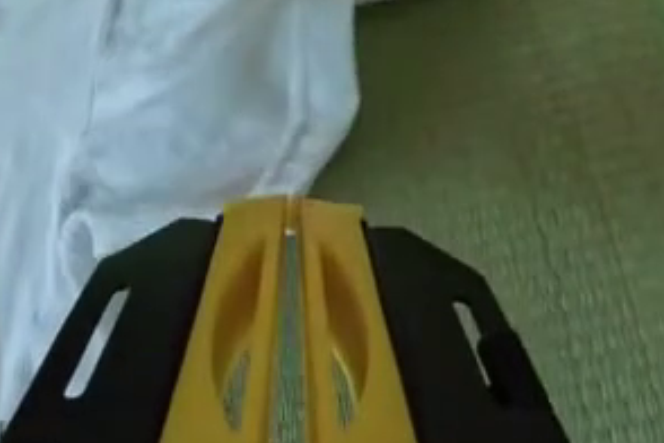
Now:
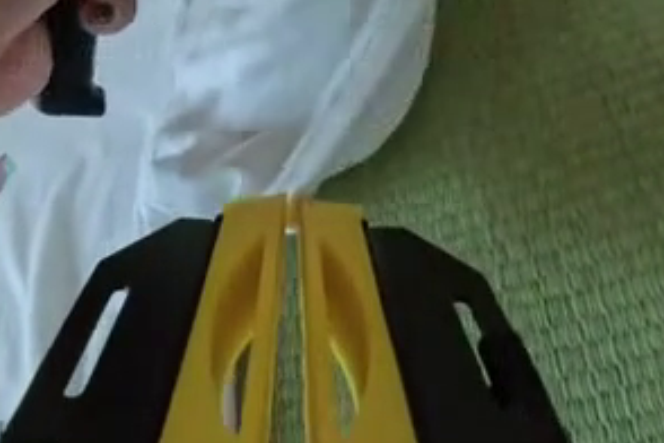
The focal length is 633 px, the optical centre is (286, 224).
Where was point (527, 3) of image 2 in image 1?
[470, 87]
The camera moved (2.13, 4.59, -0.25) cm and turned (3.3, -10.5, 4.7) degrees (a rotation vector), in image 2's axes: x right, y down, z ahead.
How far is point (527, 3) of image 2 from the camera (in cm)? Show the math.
In image 1: (470, 87)
Lens distortion: too large to triangulate
Depth ~ 27.5 cm
